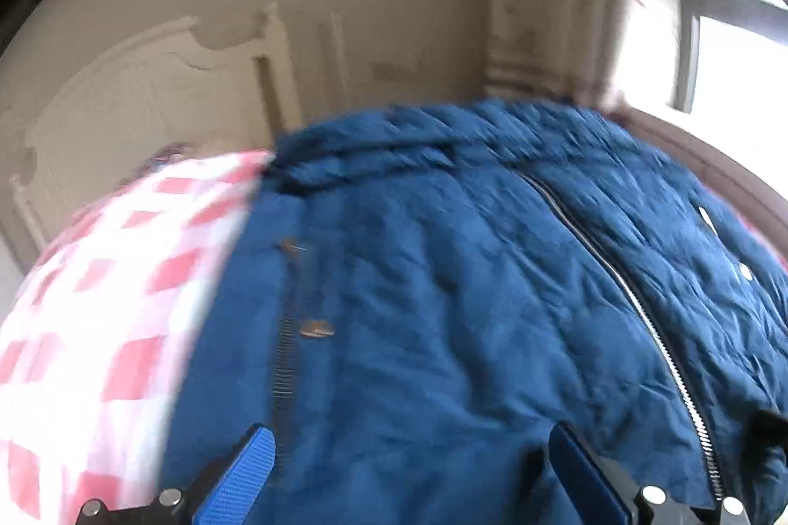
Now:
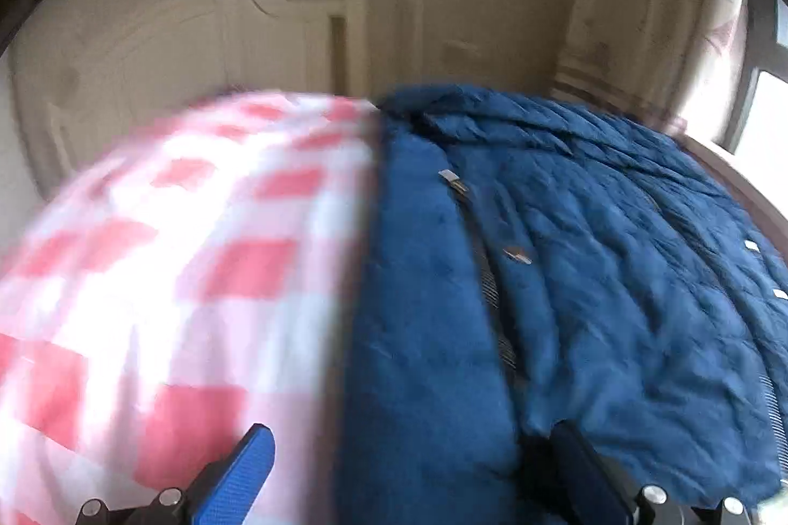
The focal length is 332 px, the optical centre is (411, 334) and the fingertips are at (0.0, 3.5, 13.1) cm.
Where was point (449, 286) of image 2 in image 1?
[241, 381]
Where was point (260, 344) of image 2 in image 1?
[129, 441]
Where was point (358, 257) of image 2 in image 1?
[194, 351]
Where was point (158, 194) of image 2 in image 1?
[73, 303]
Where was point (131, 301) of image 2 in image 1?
[57, 407]
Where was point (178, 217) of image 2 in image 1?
[86, 324]
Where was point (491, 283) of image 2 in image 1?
[286, 369]
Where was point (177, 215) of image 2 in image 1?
[85, 322]
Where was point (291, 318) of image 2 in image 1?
[149, 416]
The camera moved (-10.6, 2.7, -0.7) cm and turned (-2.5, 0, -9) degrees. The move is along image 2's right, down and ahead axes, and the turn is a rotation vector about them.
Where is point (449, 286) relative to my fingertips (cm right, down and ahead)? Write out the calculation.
In image 1: (241, 381)
Lens distortion: too large to triangulate
Depth ≈ 15.6 cm
Right of the camera = (x − centre x) × depth ÷ focal length = (449 − 411) × 15.6 ÷ 332 = 1.8 cm
Down from the camera = (y − centre y) × depth ÷ focal length = (286 − 334) × 15.6 ÷ 332 = -2.3 cm
From the fingertips = (right, down, depth) − fingertips = (1.8, -2.3, 15.6) − (0.0, 3.5, 13.1) = (1.8, -5.8, 2.5) cm
Would the fingertips close on that exact spot? no
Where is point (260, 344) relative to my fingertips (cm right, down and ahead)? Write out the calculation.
In image 1: (129, 441)
Lens distortion: too large to triangulate
Depth ≈ 14.9 cm
Right of the camera ≈ -7.3 cm
Down from the camera ≈ 0.5 cm
From the fingertips = (right, down, depth) − fingertips = (-7.3, 0.5, 14.9) − (0.0, 3.5, 13.1) = (-7.3, -3.0, 1.8) cm
Would the fingertips close on that exact spot? no
